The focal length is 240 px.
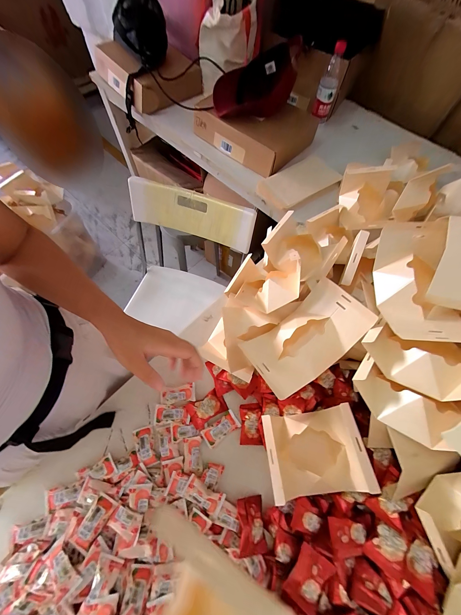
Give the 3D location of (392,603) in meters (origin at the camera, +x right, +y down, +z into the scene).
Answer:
(0.228, 0.417, 0.326)

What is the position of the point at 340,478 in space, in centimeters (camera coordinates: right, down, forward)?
(18.5, 28.8, 39.0)

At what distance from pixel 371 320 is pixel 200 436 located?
0.391m

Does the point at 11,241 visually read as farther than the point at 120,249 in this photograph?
No

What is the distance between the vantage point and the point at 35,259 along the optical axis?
30.9 cm

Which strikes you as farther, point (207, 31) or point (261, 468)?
point (207, 31)

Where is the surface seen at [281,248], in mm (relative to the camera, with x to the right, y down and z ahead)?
(122, -141, 563)

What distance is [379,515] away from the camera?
37.2 cm

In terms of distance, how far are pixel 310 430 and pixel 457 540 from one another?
0.772 ft

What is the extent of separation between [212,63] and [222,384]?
3.532ft

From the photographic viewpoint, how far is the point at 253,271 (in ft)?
1.974

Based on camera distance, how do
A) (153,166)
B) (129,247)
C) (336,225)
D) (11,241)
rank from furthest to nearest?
(129,247) > (153,166) > (336,225) > (11,241)

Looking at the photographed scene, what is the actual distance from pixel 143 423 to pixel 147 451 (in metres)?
0.055

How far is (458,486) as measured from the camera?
355mm

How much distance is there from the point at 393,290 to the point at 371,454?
29.6 cm

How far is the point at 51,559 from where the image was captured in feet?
1.209

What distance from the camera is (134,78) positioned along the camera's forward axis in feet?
2.675

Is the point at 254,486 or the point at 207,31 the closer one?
the point at 254,486

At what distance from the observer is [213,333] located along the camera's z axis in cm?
56.4

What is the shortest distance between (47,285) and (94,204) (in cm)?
154.4

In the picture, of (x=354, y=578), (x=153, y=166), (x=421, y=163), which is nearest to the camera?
(x=354, y=578)

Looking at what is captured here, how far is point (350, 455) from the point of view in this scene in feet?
1.301

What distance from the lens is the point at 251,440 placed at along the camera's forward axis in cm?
47.2
